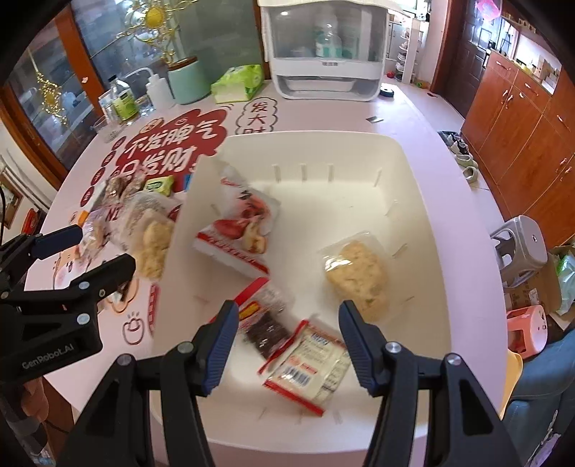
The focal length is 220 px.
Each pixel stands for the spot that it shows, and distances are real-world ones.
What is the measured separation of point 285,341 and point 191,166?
33.3 cm

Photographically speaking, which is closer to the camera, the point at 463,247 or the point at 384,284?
the point at 384,284

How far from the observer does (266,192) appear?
303mm

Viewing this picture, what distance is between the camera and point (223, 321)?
94 millimetres

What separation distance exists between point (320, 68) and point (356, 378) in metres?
0.519

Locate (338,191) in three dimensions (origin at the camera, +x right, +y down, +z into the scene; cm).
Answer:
(7.0, -7.8, 29.5)

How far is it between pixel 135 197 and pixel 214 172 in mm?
143

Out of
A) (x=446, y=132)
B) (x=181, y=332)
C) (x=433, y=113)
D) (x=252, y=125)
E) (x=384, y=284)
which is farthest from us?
(x=433, y=113)

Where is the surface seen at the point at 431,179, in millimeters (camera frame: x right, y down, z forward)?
(242, -115, 302)

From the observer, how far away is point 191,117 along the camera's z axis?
44.3 cm

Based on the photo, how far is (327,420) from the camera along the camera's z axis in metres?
0.171

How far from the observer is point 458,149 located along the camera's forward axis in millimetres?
1289

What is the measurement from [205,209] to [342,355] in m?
0.211

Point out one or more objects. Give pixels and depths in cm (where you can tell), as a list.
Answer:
- red-and-white packet (241, 223): 21.2 cm
- white barcoded packet (309, 370): 19.0 cm
- dark jerky packet (268, 327): 20.6 cm
- white bin (424, 201)

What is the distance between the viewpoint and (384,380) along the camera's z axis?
2.43 inches

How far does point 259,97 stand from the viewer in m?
0.452

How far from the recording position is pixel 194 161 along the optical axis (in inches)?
14.05

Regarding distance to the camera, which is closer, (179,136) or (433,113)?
(179,136)
